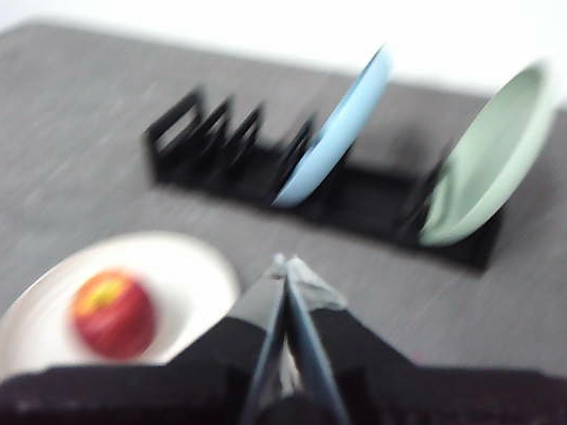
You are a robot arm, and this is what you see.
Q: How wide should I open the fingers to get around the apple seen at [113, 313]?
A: 7.4 centimeters
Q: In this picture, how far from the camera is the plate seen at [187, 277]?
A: 48.1 centimeters
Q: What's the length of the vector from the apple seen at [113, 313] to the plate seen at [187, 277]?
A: 10.8 centimeters
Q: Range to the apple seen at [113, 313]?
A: 37.9 centimeters
